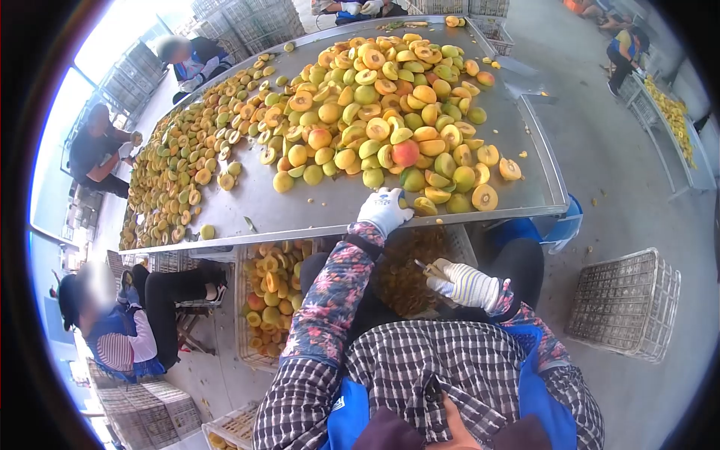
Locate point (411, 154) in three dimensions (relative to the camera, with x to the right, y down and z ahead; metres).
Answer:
(0.071, -0.185, 0.524)

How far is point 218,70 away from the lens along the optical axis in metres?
1.030

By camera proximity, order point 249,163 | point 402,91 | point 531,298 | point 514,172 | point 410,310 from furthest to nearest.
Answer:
point 410,310
point 249,163
point 402,91
point 514,172
point 531,298

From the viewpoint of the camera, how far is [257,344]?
0.751 metres

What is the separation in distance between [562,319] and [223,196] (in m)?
1.495

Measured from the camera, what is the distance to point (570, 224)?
650mm

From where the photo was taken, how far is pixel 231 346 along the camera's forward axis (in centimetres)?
94.0

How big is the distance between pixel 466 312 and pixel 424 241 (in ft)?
1.497

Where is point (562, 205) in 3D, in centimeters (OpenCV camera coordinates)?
(47.6, -7.1, 46.4)

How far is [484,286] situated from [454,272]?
5.9 cm

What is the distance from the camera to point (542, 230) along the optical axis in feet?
2.549

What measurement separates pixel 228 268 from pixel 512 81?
158.0 cm

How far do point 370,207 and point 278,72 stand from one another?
0.918 m

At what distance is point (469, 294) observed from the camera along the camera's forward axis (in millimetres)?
357

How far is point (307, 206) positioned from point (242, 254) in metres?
0.404

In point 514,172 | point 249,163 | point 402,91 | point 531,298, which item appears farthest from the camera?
point 249,163

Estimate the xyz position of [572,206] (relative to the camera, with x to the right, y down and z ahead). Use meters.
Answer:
(0.704, -0.095, 0.631)

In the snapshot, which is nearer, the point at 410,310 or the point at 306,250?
the point at 306,250

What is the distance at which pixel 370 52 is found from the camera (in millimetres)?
554

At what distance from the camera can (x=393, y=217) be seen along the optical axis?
45.7 cm

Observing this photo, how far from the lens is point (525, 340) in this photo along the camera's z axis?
1.000ft

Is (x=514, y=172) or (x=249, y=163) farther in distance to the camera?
(x=249, y=163)

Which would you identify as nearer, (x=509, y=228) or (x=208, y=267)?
(x=509, y=228)
